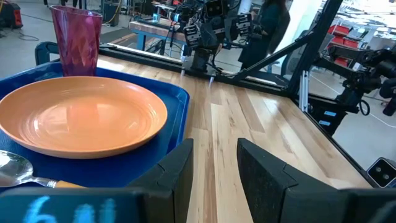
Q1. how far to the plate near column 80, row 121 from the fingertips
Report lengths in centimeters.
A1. 31.3

